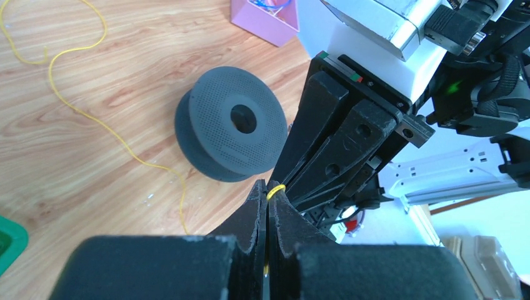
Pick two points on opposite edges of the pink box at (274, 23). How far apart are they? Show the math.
True span ≈ 16.1 cm
Opposite edges: (233, 23), (298, 23)
Apparent span = 298 - 233 = 65 px
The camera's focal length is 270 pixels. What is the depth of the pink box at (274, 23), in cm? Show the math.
Depth = focal length × true span / apparent span = 270 × 16.1 / 65 = 66.9 cm
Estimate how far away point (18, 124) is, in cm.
33.0
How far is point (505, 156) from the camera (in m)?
0.404
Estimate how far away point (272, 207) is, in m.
0.102
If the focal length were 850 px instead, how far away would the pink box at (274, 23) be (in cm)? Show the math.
Depth = focal length × true span / apparent span = 850 × 16.1 / 65 = 210.5 cm
